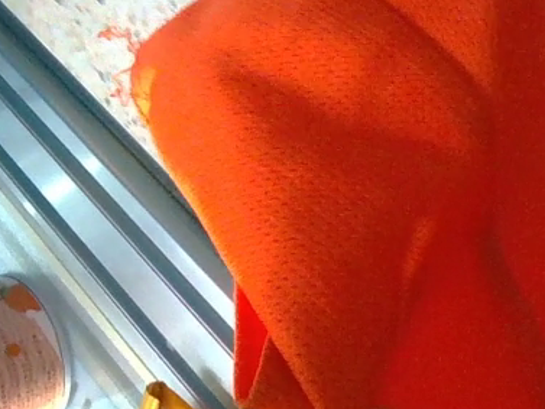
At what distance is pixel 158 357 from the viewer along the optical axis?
231mm

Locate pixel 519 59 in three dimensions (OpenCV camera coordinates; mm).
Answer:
(55, -32, 120)

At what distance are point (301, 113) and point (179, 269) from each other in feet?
0.42

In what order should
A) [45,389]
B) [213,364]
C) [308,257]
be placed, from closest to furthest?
[308,257] < [213,364] < [45,389]

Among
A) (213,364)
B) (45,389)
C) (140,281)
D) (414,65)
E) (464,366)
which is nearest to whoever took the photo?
(414,65)

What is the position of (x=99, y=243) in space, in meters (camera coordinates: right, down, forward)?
(-0.071, 0.016, 0.245)

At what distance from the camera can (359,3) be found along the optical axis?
0.12m

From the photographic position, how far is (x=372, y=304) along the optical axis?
0.296 feet

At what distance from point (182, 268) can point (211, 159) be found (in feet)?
0.39

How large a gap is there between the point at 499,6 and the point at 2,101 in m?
0.23

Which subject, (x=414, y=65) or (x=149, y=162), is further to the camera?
(x=149, y=162)

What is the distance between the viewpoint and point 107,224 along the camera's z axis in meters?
0.24

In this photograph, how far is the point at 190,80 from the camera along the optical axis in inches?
4.25

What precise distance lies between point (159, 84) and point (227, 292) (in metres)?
0.10

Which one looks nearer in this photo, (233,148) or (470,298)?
(233,148)

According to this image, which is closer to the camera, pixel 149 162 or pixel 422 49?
pixel 422 49

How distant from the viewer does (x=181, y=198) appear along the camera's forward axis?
0.21 m

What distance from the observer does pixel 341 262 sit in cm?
8.9

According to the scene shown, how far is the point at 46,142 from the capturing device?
10.16 inches

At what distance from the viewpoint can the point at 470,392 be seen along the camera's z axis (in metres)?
0.13

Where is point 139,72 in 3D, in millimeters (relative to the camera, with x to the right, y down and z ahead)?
(-27, -27, 120)

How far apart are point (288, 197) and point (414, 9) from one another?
5.5 centimetres
